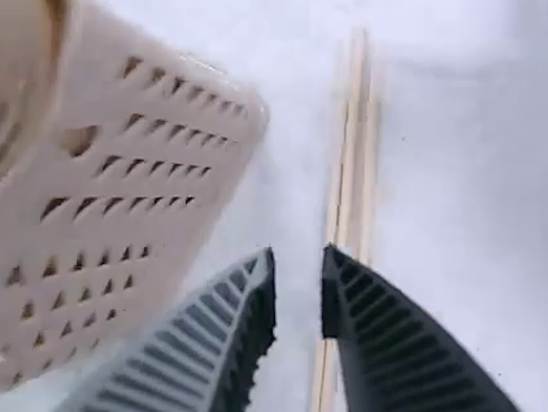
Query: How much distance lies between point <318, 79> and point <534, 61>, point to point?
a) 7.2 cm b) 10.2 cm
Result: b)
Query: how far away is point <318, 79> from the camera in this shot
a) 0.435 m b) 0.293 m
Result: b)
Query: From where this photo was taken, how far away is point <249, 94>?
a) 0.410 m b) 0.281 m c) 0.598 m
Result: b)
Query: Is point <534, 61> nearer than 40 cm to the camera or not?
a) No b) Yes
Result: b)
